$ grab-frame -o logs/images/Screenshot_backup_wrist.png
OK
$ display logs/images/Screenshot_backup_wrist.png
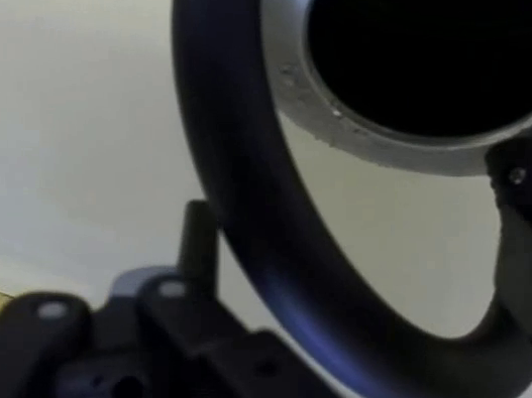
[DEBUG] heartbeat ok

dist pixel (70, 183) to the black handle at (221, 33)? about 22.6 cm
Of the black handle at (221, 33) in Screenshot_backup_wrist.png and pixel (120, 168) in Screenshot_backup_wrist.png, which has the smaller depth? the black handle at (221, 33) in Screenshot_backup_wrist.png
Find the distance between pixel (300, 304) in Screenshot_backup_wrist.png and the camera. about 13.9 cm
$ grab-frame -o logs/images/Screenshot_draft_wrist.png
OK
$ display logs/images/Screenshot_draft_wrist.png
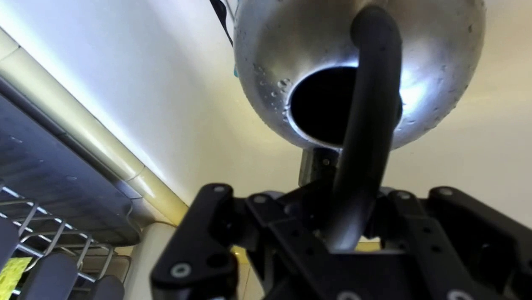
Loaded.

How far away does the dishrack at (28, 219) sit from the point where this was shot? about 26.6 cm
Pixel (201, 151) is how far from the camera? about 41.3 cm
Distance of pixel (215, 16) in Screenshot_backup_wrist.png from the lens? about 14.0 cm
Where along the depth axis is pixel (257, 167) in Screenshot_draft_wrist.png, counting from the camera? about 49.0 cm
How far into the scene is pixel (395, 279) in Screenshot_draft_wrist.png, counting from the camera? about 8.4 cm
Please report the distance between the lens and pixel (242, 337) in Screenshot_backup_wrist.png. about 10.4 cm
